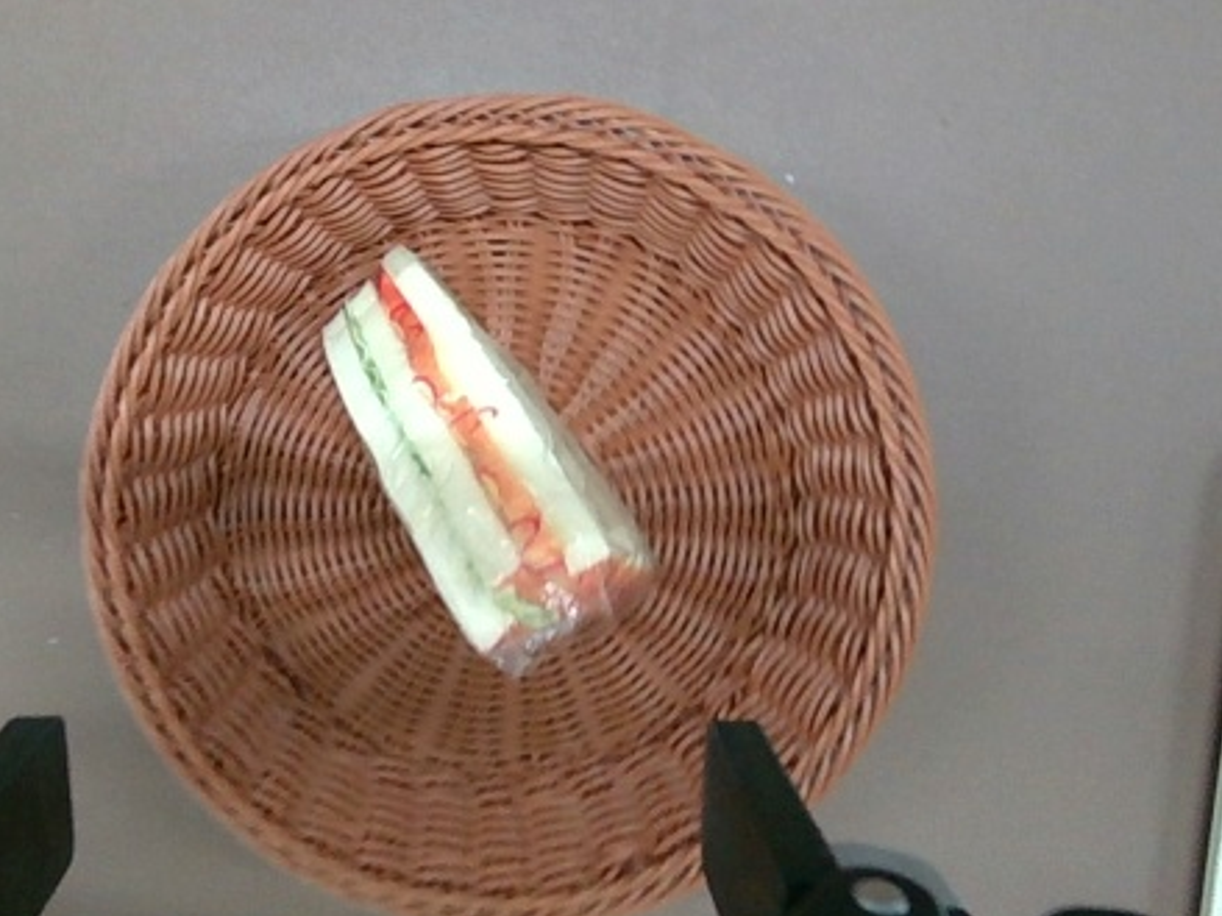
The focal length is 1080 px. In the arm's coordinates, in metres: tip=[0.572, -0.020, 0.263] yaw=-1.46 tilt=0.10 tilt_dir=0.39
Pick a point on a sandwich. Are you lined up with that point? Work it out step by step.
Sandwich: pixel (474, 455)
Spot straight below the gripper: (444, 540)
Offset right in the image ≈ 0.009 m
Offset up in the image ≈ 0.023 m
Image right, in the arm's axes = (cos(yaw), sin(yaw)) = (cos(-1.46), sin(-1.46)) = (0.111, -0.994)
Image up, in the arm's axes = (-sin(yaw), cos(yaw)) = (0.994, 0.111)
Move = offset right · image right + offset up · image up = 0.009 · (0.111, -0.994) + 0.023 · (0.994, 0.111) = (0.024, -0.006) m
New position = tip + move = (0.572, -0.020) + (0.024, -0.006) = (0.596, -0.026) m
Distance to move = √(0.024² + (-0.006)²) = 0.025 m
Lined up (within 0.02 m)? 0.025 ≥ 0.02, so no
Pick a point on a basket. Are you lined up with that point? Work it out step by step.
Basket: pixel (747, 349)
Spot straight below the gripper: (444, 540)
Offset right in the image ≈ 0.108 m
Offset up in the image ≈ 0.050 m
Image right, in the arm's axes = (cos(yaw), sin(yaw)) = (cos(-1.46), sin(-1.46)) = (0.111, -0.994)
Image up, in the arm's axes = (-sin(yaw), cos(yaw)) = (0.994, 0.111)
Move = offset right · image right + offset up · image up = 0.108 · (0.111, -0.994) + 0.050 · (0.994, 0.111) = (0.062, -0.102) m
New position = tip + move = (0.572, -0.020) + (0.062, -0.102) = (0.634, -0.122) m
Distance to move = √(0.062² + (-0.102)²) = 0.119 m
Lined up (within 0.02 m)? 0.119 ≥ 0.02, so no
